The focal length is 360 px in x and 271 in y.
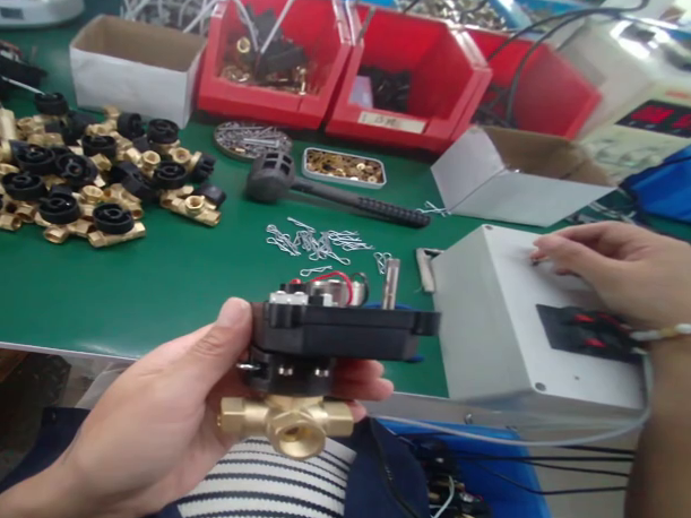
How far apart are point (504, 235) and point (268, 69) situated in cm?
42.2

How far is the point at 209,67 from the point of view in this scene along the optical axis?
0.443 metres

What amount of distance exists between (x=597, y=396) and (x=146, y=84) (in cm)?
55.2

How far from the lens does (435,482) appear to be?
77.9 centimetres

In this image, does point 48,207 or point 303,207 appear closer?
point 48,207

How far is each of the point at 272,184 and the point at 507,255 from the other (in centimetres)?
22.7

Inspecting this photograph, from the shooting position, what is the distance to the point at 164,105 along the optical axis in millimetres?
427

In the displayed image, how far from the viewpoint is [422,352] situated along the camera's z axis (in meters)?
0.350

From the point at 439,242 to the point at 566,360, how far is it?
22.0 cm

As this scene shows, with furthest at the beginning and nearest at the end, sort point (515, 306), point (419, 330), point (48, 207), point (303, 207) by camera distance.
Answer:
point (303, 207) > point (515, 306) > point (48, 207) > point (419, 330)

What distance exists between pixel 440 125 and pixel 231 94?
26.4cm

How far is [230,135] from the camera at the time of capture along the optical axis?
472 millimetres

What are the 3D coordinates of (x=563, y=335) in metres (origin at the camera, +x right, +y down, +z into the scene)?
(0.146, 0.077, 0.315)

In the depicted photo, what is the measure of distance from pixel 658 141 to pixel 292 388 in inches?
26.77

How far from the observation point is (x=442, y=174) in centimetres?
56.7

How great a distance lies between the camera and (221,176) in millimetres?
445

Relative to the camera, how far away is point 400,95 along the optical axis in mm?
683

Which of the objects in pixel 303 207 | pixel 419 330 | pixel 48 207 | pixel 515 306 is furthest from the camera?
pixel 303 207

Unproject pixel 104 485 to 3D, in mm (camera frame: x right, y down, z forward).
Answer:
(-74, 97, 83)

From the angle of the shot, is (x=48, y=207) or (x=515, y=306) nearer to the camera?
(x=48, y=207)

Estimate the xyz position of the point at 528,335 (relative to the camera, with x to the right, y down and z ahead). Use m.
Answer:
(0.122, 0.076, 0.306)

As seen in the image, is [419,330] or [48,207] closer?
[419,330]

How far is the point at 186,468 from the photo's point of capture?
0.376ft
